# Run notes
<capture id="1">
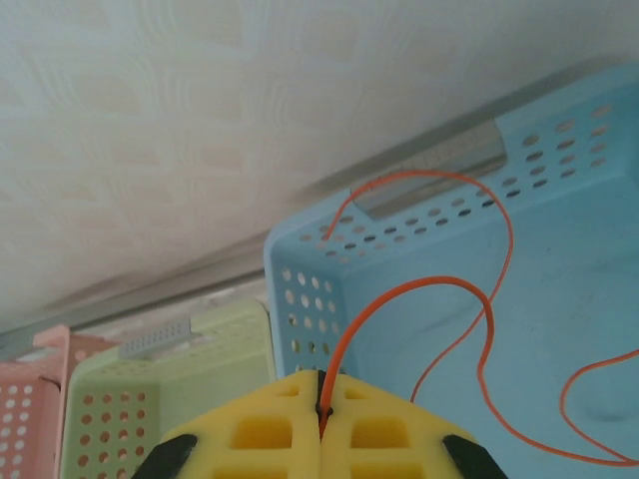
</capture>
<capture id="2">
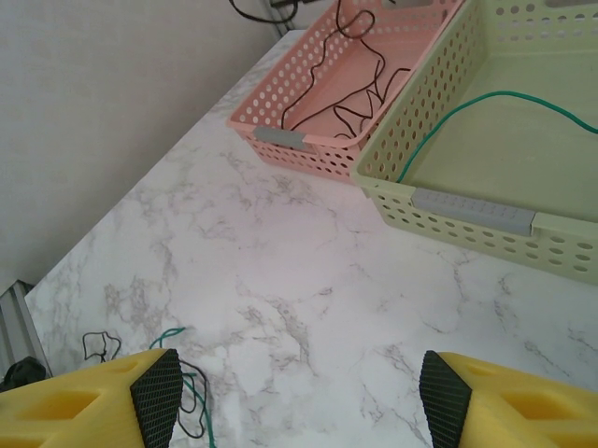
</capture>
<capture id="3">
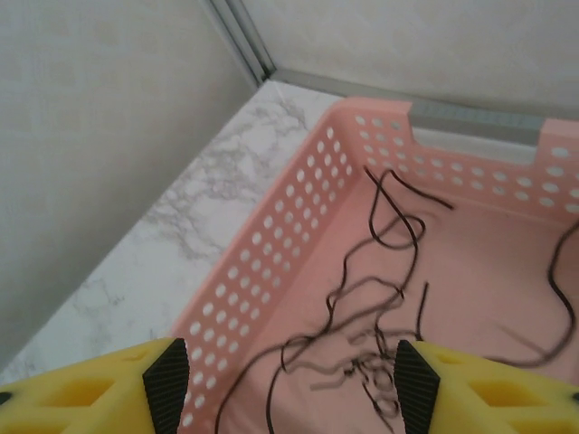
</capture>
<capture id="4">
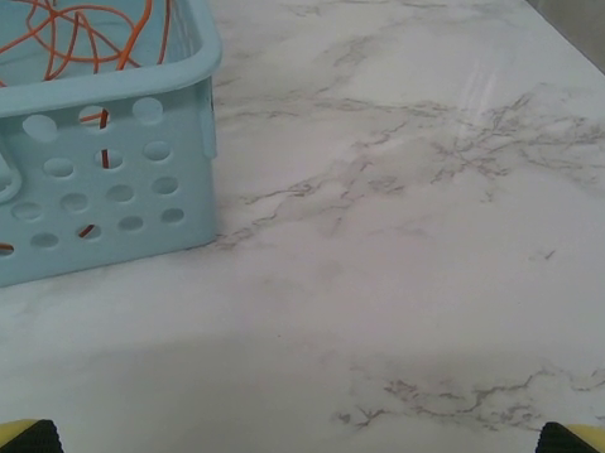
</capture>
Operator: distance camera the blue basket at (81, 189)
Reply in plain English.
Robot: 6.1 inches from the camera.
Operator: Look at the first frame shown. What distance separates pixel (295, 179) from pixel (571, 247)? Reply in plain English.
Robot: I get 6.7 inches.
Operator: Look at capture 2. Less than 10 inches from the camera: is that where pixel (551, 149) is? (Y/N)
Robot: N.
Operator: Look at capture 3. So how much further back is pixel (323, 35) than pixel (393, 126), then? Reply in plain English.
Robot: Pixel (323, 35) sits 5.7 inches further back.
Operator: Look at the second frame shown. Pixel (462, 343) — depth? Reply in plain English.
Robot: It's 10.9 inches away.
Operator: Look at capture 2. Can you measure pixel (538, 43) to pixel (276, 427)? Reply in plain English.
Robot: Around 18.7 inches, point to point.
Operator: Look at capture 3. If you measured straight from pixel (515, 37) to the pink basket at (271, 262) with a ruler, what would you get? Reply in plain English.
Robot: ~9.8 inches
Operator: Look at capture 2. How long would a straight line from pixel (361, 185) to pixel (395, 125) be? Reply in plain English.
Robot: My estimate is 3.2 inches.
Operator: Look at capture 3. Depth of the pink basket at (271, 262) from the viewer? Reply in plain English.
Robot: That's 10.9 inches.
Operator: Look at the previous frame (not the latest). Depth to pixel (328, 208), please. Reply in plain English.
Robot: 12.1 inches or so.
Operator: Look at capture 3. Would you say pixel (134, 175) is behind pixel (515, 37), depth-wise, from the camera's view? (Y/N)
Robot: Y.
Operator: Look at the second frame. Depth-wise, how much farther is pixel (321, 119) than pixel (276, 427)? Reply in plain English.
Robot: About 8.6 inches.
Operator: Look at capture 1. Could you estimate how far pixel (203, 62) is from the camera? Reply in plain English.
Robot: 6.5 inches or so.
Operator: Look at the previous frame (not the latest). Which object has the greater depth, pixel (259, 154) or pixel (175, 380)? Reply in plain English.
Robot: Probably pixel (259, 154).
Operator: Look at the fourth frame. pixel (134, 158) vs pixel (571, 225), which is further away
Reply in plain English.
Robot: Pixel (571, 225) sits farther back.
